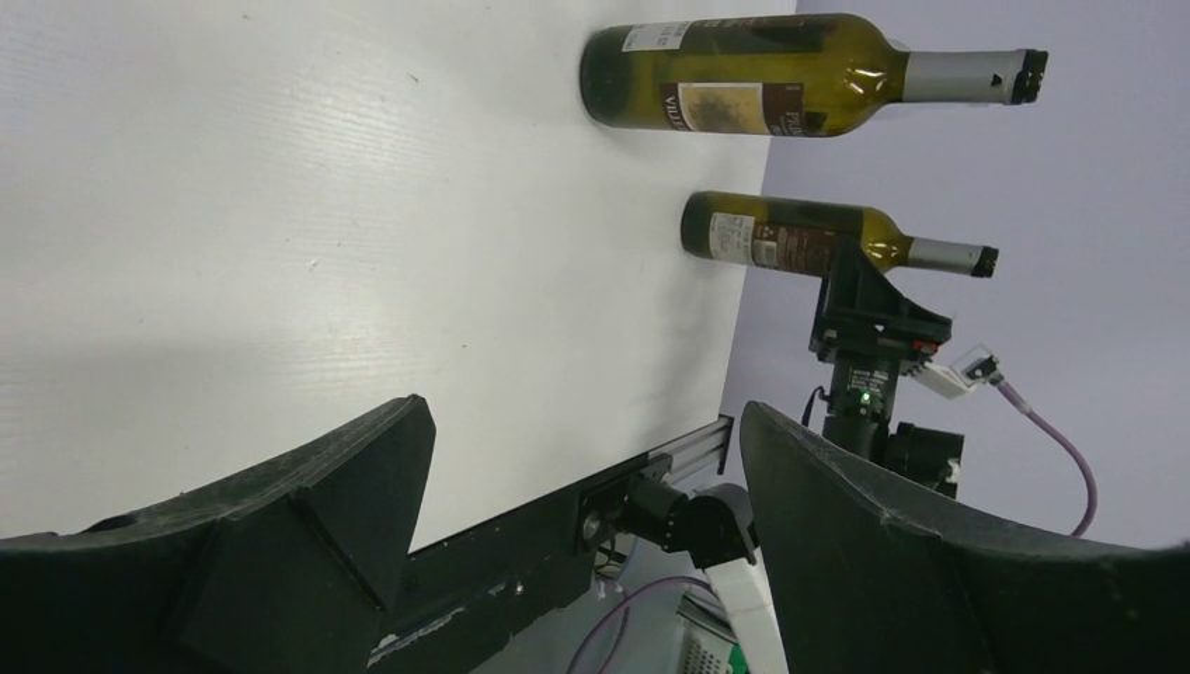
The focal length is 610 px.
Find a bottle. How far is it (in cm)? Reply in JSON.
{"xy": [779, 76], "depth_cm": 37.8}
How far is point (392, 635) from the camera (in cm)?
41.7
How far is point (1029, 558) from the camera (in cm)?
5.0
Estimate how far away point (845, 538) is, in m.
0.08
